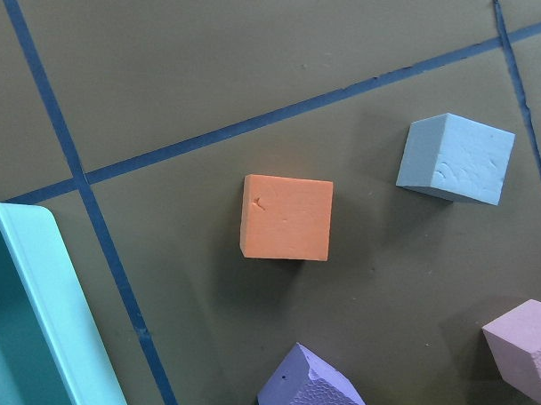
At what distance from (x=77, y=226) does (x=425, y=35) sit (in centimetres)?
34.4

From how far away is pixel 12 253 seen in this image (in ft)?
0.774

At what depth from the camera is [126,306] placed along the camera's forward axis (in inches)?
13.50

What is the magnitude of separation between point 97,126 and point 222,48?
12.1 cm

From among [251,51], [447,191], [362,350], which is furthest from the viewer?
[362,350]

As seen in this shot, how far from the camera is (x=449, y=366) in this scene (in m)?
0.392

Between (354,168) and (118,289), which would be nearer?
(118,289)

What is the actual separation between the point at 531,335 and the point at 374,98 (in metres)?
0.248

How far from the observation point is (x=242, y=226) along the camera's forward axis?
0.336m

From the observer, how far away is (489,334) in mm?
386

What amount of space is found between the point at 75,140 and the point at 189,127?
0.090 metres

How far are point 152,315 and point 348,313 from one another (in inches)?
6.72

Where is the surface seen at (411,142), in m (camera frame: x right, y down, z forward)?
(0.125, -0.053, 0.364)

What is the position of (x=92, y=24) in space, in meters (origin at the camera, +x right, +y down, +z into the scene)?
(-0.142, -0.142, 0.330)

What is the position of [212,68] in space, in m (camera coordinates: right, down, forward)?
(-0.049, -0.112, 0.346)

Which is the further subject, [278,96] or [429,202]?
[429,202]

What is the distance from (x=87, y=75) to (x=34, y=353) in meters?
0.226

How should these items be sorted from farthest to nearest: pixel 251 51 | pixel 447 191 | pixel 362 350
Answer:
1. pixel 362 350
2. pixel 251 51
3. pixel 447 191

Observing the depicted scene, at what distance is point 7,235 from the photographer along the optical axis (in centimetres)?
23.5

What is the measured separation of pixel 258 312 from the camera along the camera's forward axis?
0.361m

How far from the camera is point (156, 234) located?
34.4cm

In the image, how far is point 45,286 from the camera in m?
0.262

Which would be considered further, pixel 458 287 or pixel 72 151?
pixel 458 287
